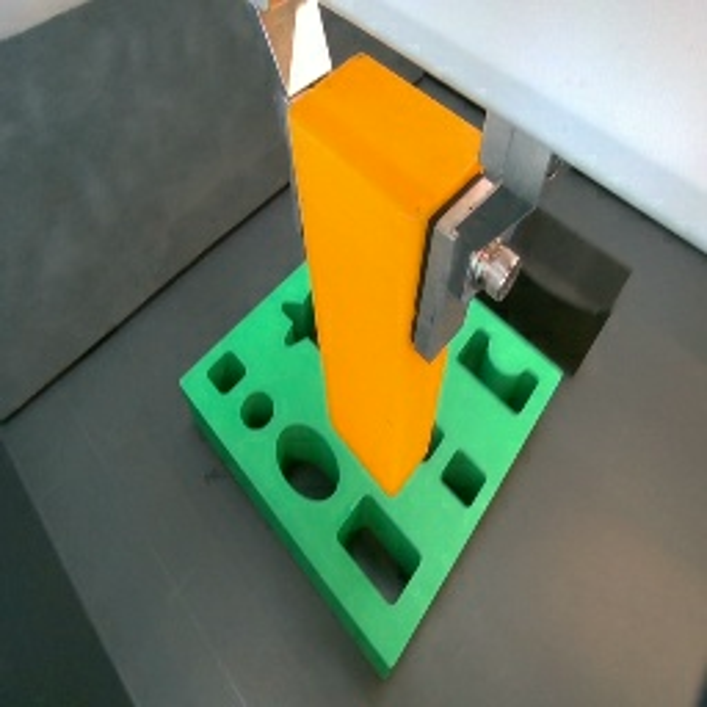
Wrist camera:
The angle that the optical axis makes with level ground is 53 degrees.
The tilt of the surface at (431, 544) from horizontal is 0 degrees.
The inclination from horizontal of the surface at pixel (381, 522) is 88 degrees.
